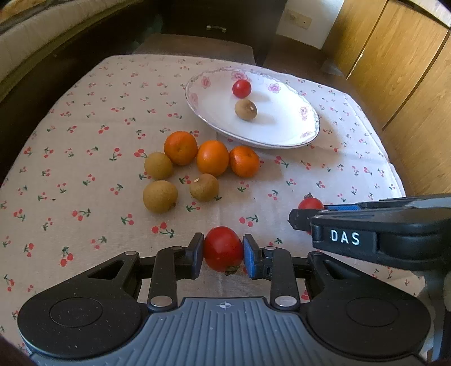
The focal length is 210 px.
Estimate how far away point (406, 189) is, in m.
0.556
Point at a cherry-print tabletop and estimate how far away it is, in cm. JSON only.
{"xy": [70, 158], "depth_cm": 18.5}
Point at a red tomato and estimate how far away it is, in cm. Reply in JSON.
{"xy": [223, 248], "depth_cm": 13.6}
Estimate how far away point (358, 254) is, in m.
0.079
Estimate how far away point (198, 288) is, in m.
0.153
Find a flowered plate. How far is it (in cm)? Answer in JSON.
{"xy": [282, 132], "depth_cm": 26.5}
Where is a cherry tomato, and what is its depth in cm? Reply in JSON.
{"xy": [241, 89], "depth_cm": 27.8}
